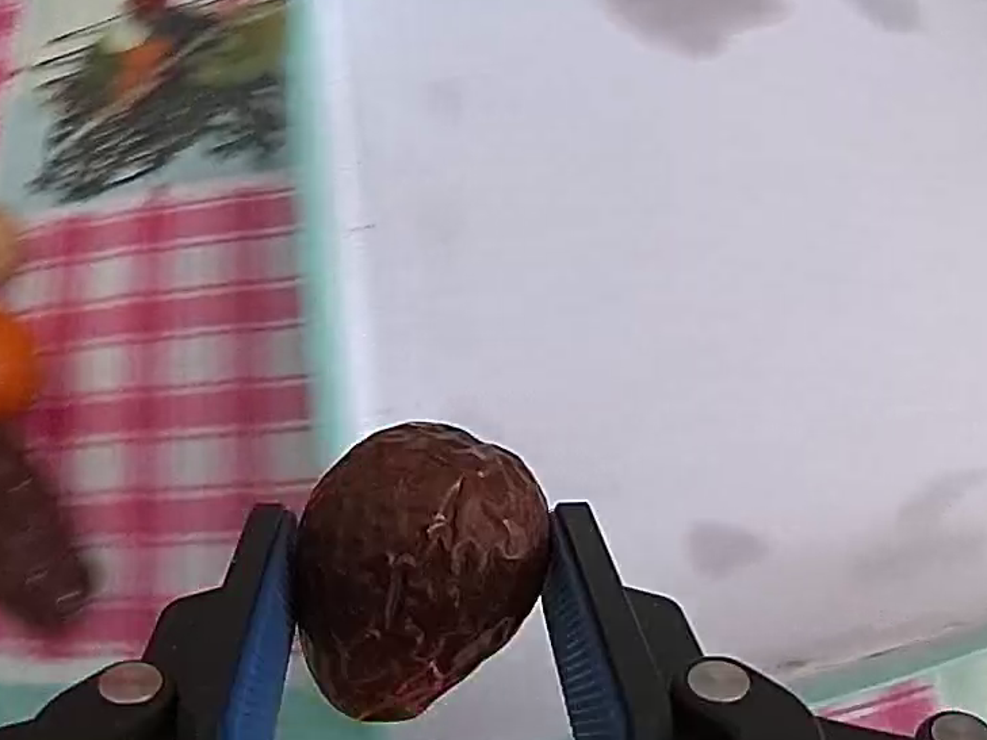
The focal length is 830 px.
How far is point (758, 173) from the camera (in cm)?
20.6
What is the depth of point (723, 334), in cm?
19.0
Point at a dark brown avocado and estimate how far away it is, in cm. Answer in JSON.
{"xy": [420, 586], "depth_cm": 10.3}
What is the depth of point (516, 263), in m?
0.20
